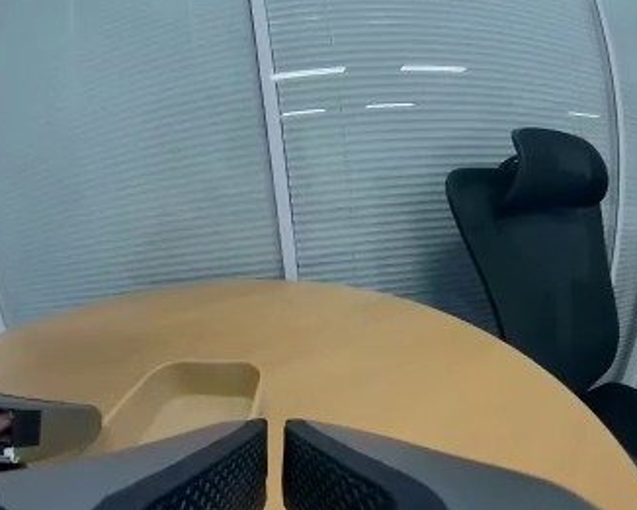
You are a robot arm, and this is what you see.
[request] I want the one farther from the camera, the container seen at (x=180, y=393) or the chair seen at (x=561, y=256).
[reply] the chair
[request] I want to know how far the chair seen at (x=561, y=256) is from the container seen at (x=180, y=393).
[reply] 30.1 inches
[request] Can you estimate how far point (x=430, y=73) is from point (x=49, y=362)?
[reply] 37.7 inches
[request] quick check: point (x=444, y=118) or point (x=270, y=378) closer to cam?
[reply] point (x=270, y=378)
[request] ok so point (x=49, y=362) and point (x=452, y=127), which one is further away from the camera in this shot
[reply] point (x=452, y=127)
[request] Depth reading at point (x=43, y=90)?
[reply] 21.8 inches
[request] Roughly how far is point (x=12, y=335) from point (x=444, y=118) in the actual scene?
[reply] 43.3 inches
